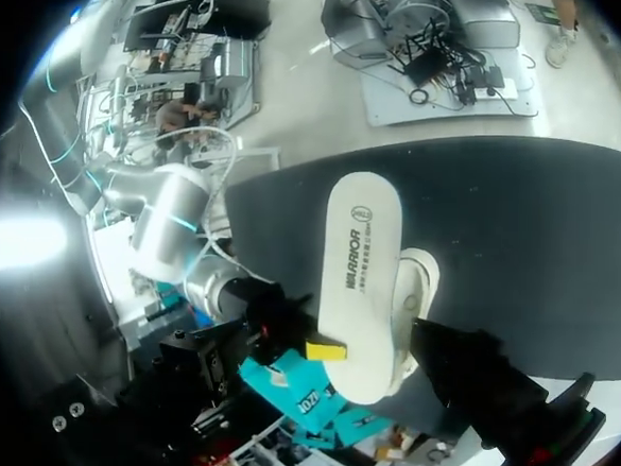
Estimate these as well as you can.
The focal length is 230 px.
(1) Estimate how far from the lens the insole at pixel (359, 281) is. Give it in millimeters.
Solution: 176 mm
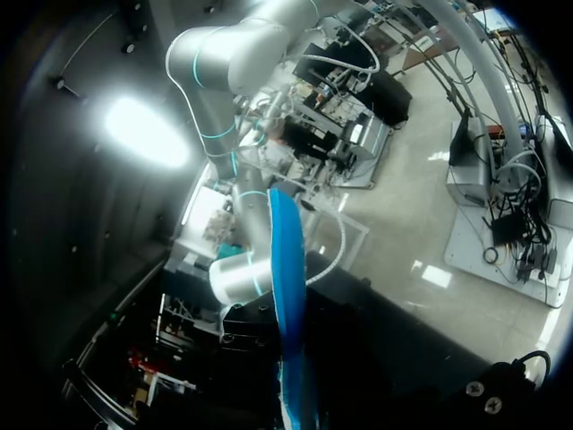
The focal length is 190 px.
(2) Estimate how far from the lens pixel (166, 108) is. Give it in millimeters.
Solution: 2481 mm
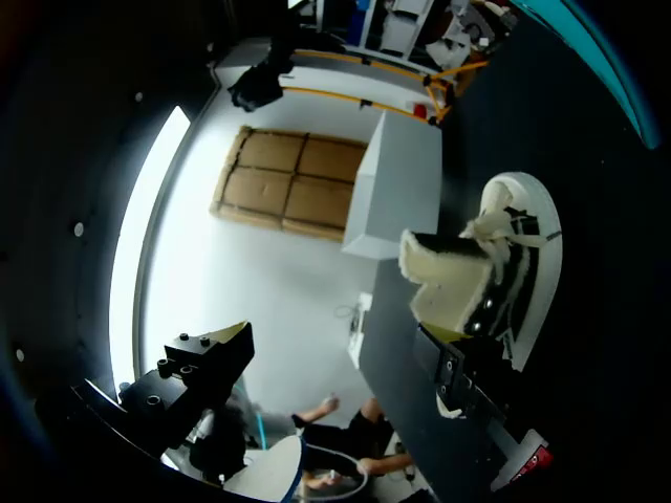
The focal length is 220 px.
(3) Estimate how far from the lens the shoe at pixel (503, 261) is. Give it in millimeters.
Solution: 130 mm
